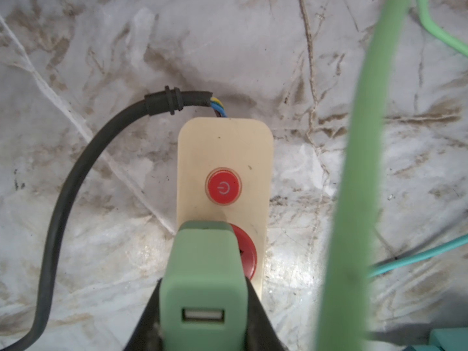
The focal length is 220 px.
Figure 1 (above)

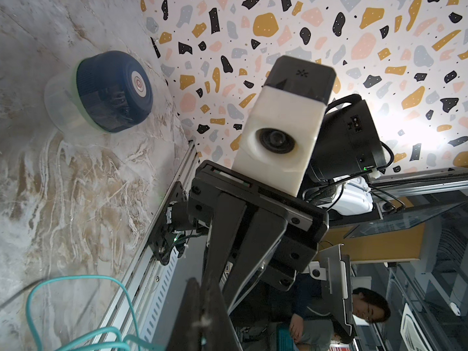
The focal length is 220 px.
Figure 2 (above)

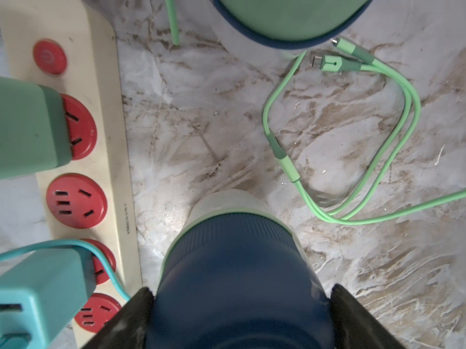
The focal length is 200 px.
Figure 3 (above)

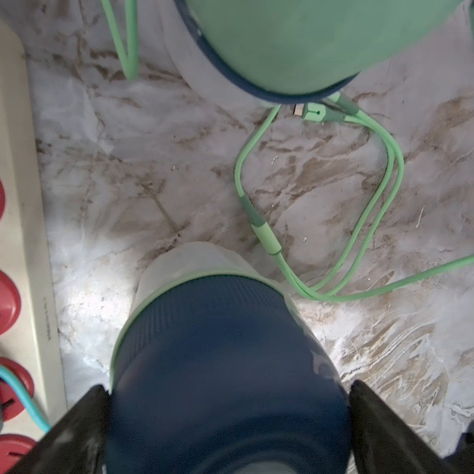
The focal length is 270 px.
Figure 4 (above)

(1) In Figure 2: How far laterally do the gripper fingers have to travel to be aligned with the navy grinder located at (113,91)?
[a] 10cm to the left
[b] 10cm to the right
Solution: a
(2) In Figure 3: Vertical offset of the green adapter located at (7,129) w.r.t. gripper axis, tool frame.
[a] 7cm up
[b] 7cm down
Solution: a
